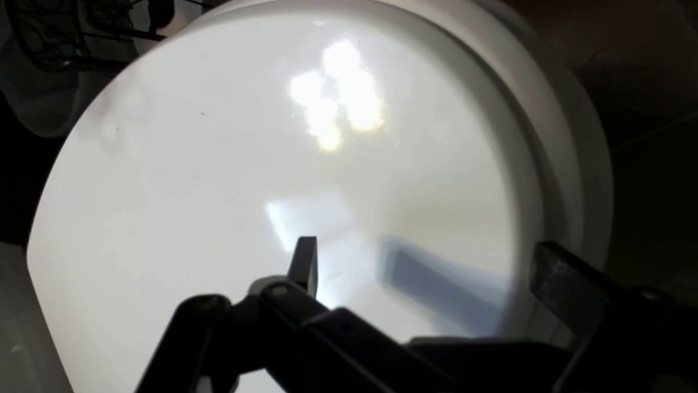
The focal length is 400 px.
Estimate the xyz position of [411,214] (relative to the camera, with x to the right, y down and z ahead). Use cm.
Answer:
(2.6, 0.7, 17.4)

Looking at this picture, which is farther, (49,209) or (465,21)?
(49,209)

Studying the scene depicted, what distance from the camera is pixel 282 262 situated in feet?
0.709

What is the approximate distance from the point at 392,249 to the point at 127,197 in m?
0.201

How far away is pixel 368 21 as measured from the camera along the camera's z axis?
6.79 inches

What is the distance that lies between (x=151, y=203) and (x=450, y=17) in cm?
21.5

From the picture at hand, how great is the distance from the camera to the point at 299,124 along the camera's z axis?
7.71 inches

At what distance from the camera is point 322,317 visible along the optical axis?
9.6 cm

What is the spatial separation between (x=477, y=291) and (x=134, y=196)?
23.2 cm

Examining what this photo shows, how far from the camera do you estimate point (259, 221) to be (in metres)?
0.220

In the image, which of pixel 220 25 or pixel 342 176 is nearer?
pixel 342 176

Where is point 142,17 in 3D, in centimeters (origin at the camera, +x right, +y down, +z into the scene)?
(-24.2, -20.9, 46.1)

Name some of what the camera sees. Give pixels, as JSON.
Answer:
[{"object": "black wire rack", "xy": [60, 57]}]

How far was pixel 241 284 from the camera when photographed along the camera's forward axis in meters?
0.235

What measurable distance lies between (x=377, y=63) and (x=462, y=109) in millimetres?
42

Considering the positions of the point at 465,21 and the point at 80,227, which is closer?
the point at 465,21

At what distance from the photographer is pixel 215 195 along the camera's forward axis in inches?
9.19

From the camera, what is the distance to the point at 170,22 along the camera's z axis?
0.434 meters
